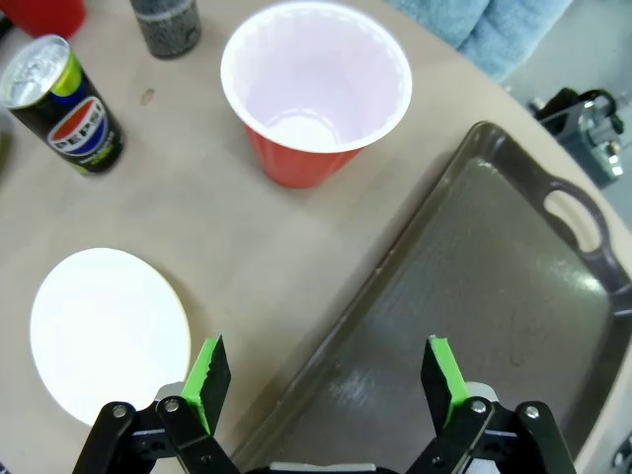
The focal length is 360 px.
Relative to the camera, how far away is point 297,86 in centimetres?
23.5

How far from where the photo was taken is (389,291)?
0.256 metres

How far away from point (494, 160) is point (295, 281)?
20.1 cm

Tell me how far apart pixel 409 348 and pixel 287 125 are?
19.0 cm

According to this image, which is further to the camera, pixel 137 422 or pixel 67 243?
pixel 67 243

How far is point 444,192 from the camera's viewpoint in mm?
274

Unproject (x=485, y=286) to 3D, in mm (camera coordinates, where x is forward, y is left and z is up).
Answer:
(269, -133, -34)

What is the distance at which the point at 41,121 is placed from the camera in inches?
5.92

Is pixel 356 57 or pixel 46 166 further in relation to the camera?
pixel 46 166

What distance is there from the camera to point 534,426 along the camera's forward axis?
7.5 cm

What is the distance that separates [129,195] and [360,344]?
204 mm

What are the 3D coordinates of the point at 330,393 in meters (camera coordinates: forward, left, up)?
(0.239, -0.007, -0.105)

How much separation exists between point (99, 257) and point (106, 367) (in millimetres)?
67

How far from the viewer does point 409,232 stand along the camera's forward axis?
26.4 cm

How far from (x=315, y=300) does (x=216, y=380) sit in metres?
0.141

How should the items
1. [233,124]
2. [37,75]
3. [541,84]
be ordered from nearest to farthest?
[37,75] → [233,124] → [541,84]

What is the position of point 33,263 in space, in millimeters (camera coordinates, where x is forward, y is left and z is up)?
(221, 231, -15)

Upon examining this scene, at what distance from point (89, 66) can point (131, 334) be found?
0.248 meters

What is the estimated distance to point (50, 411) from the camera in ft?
0.670

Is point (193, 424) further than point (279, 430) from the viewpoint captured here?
No

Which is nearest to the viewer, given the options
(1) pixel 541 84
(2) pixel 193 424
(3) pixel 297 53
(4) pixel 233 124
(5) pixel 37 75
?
(2) pixel 193 424

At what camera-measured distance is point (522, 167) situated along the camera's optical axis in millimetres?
278

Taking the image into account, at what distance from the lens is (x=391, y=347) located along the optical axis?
0.250 m
